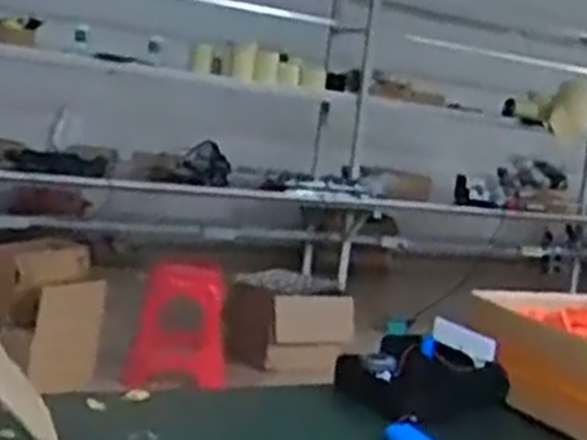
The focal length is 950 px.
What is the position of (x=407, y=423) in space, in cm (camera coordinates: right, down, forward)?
(13.5, 24.0, 111.1)

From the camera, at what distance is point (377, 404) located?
125.1 centimetres

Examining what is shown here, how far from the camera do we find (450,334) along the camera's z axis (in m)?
1.350

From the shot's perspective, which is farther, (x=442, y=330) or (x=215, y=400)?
(x=442, y=330)

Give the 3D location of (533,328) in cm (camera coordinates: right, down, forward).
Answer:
(31.3, 14.3, 121.3)

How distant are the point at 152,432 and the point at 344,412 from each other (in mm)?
251

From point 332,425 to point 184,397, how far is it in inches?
7.38

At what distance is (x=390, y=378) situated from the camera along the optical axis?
125.7cm

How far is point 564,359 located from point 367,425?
0.854ft

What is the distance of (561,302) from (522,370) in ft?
0.557

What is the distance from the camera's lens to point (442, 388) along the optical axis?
1245 mm

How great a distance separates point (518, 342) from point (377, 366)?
19.1 cm

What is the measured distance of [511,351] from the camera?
1.248 m

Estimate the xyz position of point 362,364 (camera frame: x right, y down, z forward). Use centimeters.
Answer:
(9.2, 19.2, 126.3)

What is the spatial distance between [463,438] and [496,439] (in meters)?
0.044

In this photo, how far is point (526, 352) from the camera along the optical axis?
1.221 meters

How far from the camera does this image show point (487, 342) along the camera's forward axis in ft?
4.226

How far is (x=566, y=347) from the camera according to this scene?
115.9cm

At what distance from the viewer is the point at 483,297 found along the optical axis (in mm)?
1340
